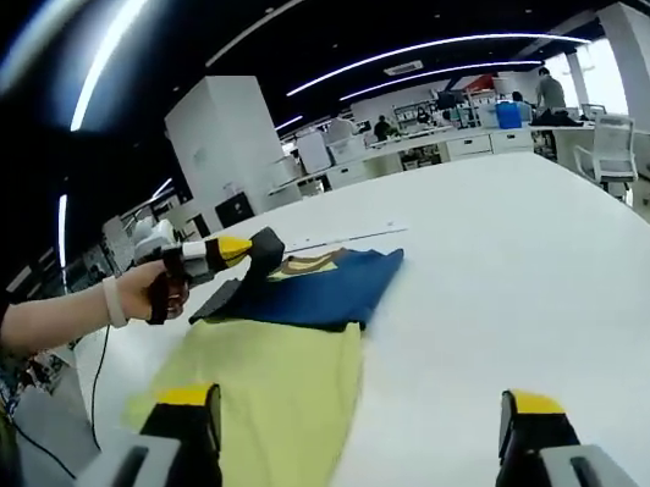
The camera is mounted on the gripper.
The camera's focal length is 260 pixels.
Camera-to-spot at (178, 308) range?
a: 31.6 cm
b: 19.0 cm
a

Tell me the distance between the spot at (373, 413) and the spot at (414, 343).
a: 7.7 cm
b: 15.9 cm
a

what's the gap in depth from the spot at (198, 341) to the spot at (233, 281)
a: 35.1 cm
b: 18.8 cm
b

